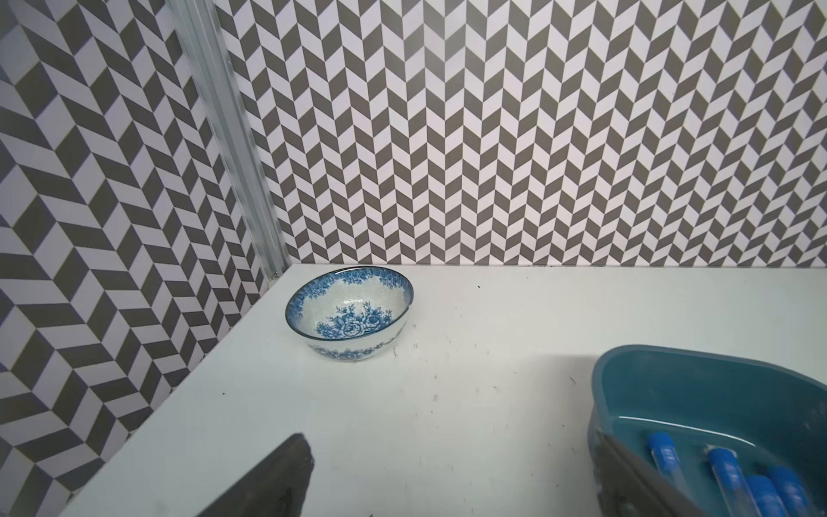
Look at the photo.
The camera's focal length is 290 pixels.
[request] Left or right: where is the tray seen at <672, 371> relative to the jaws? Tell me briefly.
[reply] Right, I think.
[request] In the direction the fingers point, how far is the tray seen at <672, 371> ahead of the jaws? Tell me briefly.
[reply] About 107 millimetres, forward only.
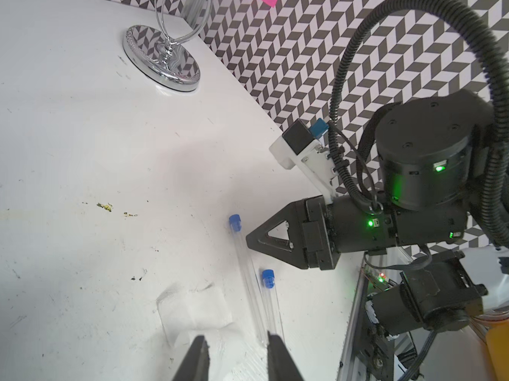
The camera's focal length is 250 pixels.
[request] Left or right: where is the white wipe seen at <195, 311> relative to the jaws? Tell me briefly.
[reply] Left, I think.
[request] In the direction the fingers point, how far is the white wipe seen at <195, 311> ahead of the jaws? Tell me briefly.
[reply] About 120 millimetres, forward only.
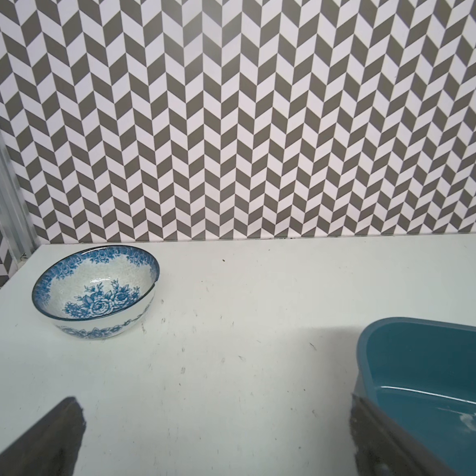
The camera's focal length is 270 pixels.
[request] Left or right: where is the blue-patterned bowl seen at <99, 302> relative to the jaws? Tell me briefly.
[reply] Left, I think.
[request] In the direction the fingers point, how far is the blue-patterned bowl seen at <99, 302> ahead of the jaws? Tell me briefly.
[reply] About 215 millimetres, forward only.
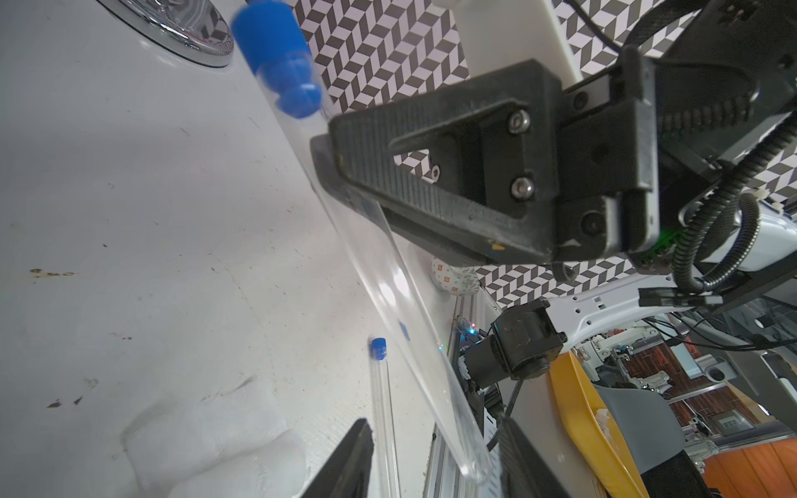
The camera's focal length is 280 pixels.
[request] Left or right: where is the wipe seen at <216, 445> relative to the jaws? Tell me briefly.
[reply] Left, I think.
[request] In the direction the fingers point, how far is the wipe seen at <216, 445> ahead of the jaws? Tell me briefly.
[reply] About 44 millimetres, forward only.
